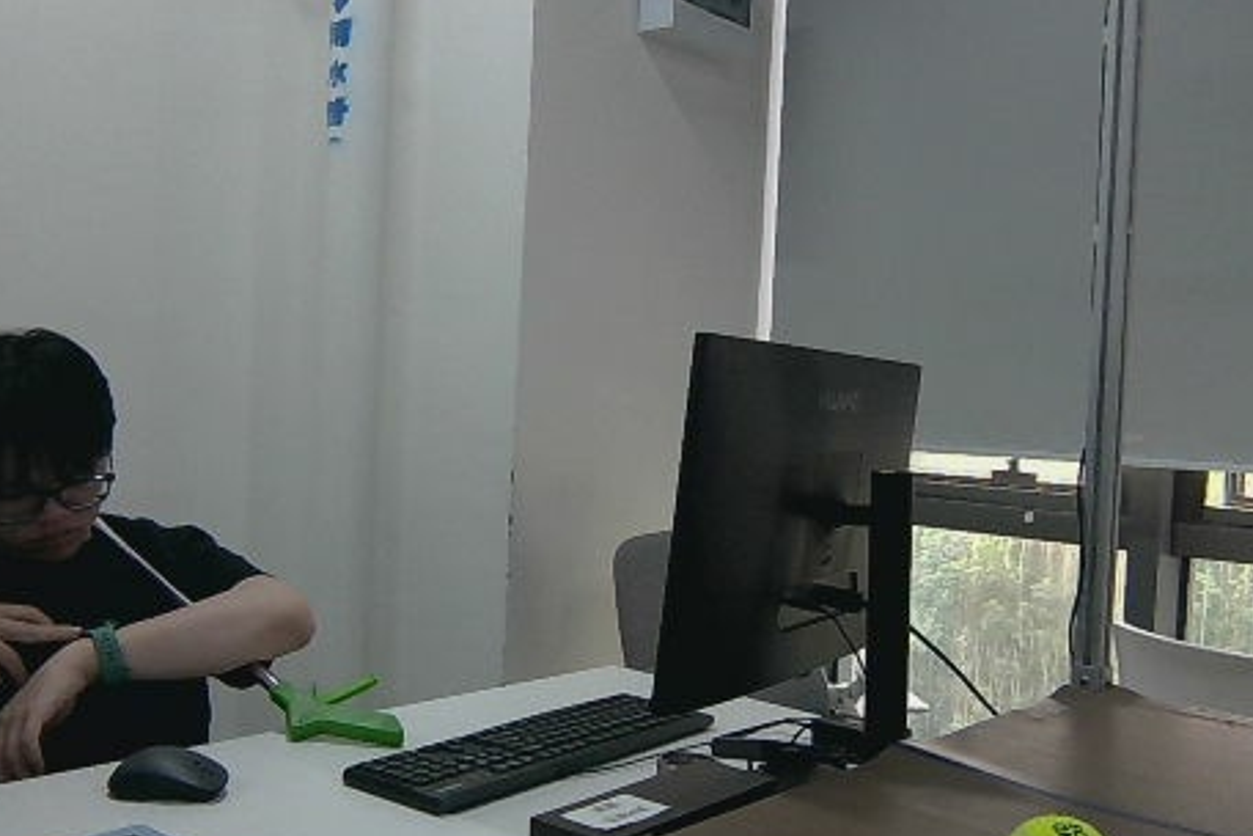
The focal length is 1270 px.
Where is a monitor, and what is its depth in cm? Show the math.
Location: (789, 430)
Edge pixels: (767, 687), (808, 351)
Size in pixels = sqrt((808 - 767)**2 + (687 - 351)**2) = 338 px
True size ~ 31.6 cm
Distance from the camera = focal length * true size / size in pixels = 1270 * 31.6 / 338 = 118.7 cm
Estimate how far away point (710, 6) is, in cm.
283.3
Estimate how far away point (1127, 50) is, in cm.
134.6
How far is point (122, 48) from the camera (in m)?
2.465
